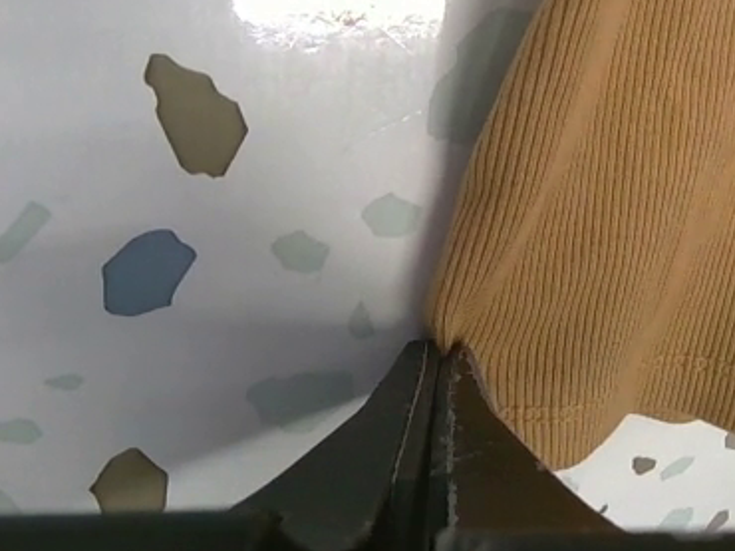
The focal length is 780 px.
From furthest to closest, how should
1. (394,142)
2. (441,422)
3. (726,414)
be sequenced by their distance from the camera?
(726,414), (394,142), (441,422)

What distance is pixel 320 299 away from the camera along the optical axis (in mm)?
137

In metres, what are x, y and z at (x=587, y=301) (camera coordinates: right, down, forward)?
(0.042, 0.005, 0.144)

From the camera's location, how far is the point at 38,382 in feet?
0.419

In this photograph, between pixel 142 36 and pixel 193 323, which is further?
pixel 193 323

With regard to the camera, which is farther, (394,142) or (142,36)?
(394,142)

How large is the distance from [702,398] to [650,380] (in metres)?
0.013

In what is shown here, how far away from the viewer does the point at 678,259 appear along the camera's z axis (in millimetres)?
148

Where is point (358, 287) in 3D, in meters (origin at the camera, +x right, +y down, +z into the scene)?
(-0.001, 0.002, 0.138)

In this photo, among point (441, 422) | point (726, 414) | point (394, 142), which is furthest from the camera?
point (726, 414)

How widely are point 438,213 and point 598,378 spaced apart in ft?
0.164

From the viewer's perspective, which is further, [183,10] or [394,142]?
[394,142]

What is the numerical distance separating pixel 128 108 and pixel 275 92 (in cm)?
2.0

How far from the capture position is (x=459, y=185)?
0.134 meters

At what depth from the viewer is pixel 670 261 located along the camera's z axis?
0.146 metres

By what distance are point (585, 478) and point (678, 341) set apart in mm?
52

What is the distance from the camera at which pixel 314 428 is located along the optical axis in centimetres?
15.3

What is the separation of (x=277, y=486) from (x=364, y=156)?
5.8 centimetres

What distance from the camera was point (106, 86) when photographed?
0.106m

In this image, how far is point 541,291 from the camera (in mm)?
143

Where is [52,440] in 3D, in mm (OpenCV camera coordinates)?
(-50, 26, 134)

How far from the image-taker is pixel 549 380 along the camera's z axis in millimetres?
152

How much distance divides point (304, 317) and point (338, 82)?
4.2cm
